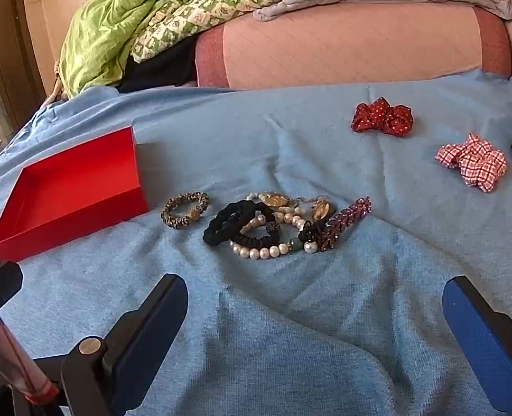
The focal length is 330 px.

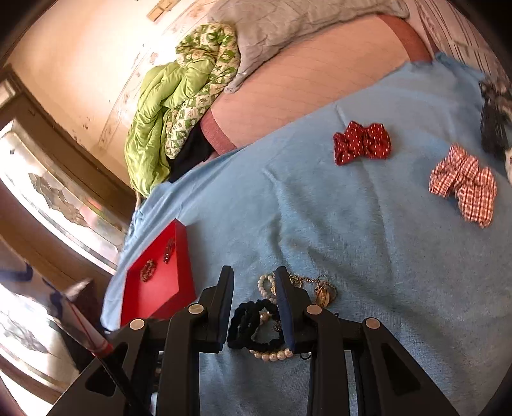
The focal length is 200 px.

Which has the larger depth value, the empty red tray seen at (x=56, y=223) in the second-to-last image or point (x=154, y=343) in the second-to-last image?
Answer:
The empty red tray seen at (x=56, y=223) in the second-to-last image
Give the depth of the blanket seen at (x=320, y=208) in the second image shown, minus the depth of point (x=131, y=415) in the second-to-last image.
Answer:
6.1 centimetres
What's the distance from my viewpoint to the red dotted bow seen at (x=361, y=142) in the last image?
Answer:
21.8 centimetres
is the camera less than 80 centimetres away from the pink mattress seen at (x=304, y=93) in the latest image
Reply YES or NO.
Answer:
YES
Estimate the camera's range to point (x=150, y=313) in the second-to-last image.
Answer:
9.0 centimetres
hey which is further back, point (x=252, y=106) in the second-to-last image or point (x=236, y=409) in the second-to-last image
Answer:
Point (x=252, y=106) in the second-to-last image
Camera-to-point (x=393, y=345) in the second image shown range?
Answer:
4.9 centimetres
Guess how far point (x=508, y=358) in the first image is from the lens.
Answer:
5.5 centimetres
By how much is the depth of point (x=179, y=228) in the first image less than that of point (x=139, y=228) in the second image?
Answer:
34.0 centimetres
